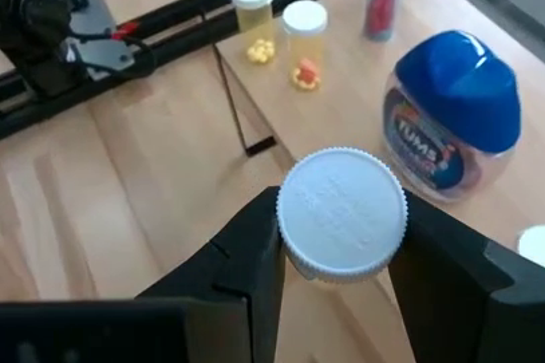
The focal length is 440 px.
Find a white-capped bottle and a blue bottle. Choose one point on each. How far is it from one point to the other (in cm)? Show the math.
White-capped bottle: at (343, 209), depth ≈ 9.0 cm
Blue bottle: at (457, 127), depth ≈ 20.1 cm
Offset across the image ≈ 6.5 cm
Depth offset = 20.1 − 9.0 = 11.1 cm
Distance = √(offset across the image² + depth offset²) = √(6.5² + 11.1²) = 12.9 cm
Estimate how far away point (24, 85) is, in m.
0.486
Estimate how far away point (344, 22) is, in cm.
34.6
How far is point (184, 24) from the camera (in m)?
0.550
